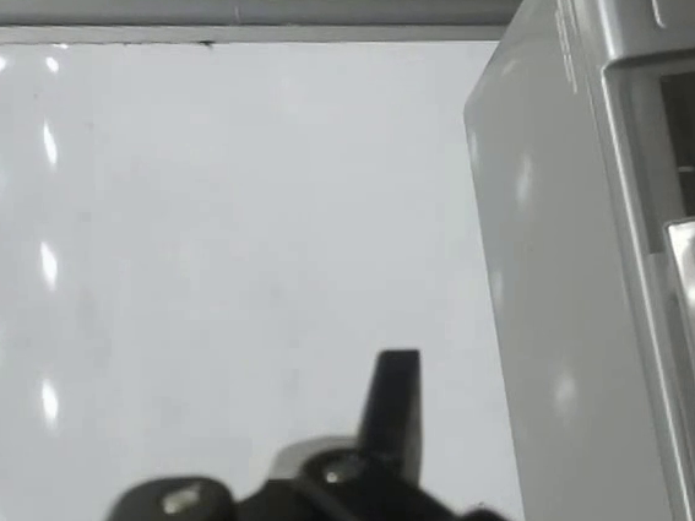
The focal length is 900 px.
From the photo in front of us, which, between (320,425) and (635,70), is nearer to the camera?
(635,70)

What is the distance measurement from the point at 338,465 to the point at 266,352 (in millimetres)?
718

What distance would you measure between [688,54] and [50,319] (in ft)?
2.145

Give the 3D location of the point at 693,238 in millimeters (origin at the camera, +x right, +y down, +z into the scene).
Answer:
(133, -9, 332)

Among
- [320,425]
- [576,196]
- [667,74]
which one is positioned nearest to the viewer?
[667,74]

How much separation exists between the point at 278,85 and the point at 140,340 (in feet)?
0.890

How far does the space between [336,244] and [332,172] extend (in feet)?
0.234

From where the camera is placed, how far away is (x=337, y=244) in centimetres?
85.7

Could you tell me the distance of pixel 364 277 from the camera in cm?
84.8

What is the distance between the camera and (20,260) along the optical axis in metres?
0.847

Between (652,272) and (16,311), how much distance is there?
637mm

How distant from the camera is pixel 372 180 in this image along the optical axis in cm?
87.2

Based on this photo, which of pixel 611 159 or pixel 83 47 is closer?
pixel 611 159

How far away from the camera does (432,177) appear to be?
871mm

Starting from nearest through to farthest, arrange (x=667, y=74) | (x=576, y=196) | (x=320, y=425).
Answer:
(x=667, y=74)
(x=576, y=196)
(x=320, y=425)

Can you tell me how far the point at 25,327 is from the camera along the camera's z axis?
0.831 m

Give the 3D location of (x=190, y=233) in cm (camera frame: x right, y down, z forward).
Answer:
(-13.9, -2.4, 85.8)

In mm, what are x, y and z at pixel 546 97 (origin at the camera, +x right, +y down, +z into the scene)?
(92, -76, 411)

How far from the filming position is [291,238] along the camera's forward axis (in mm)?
858

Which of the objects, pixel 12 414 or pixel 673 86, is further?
pixel 12 414

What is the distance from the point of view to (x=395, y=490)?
11.1 cm

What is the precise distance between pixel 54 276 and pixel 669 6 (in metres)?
0.655

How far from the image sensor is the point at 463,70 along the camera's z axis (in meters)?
0.895
